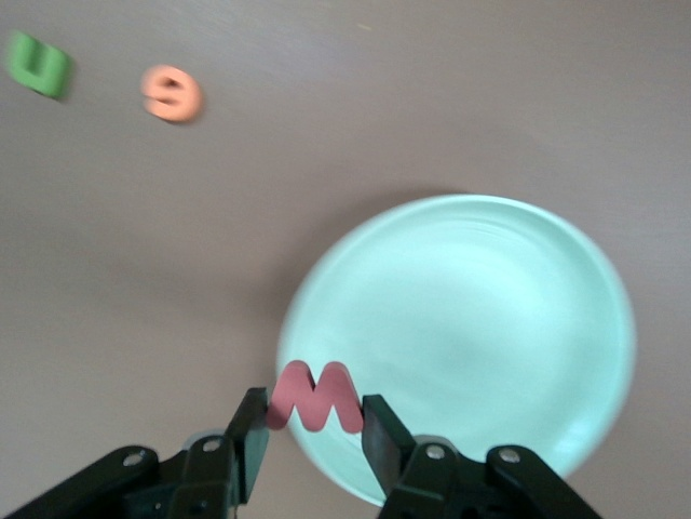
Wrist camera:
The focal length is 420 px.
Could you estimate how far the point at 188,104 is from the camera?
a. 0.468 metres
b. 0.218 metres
b

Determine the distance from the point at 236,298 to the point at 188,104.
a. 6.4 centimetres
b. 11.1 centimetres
b

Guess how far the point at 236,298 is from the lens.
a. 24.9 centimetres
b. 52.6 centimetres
a

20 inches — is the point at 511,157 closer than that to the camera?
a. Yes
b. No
a

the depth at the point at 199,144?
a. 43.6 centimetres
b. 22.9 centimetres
b

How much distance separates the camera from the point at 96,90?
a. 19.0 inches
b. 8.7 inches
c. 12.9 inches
b

